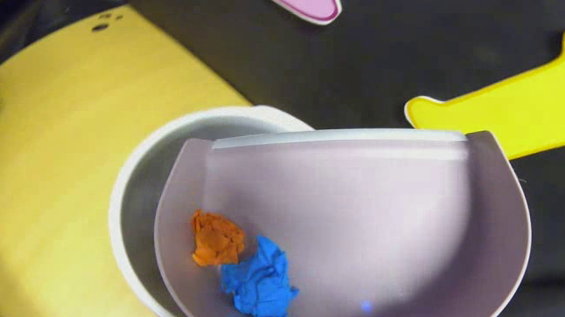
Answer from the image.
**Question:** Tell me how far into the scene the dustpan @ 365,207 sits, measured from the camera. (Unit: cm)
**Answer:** 15.5 centimeters

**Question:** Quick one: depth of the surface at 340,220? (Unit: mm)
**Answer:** 156 millimeters

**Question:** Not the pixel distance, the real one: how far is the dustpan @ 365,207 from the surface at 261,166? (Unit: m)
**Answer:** 0.073 meters

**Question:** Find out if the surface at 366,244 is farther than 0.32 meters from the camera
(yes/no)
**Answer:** no

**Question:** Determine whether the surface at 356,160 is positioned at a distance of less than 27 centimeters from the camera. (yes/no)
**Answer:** yes

